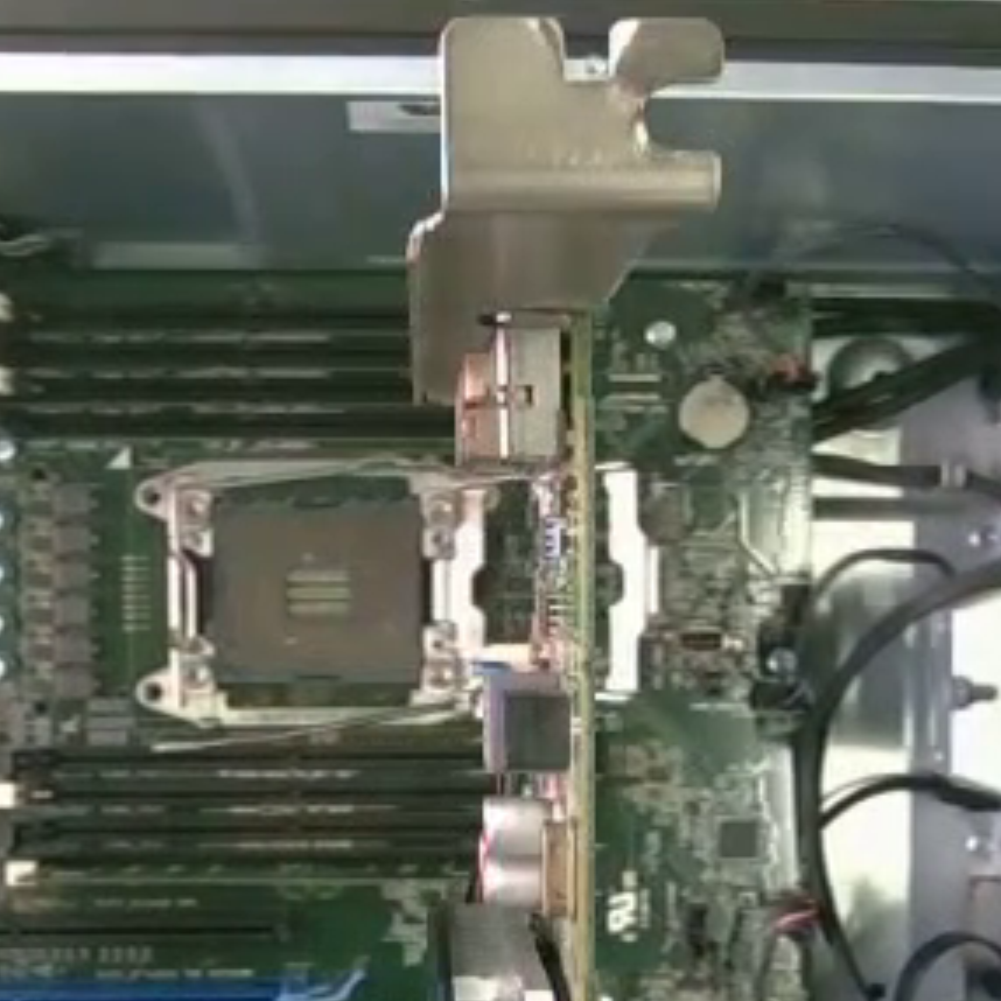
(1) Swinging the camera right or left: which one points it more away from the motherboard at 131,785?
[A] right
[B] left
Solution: A
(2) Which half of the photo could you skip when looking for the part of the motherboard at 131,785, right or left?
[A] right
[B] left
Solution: A
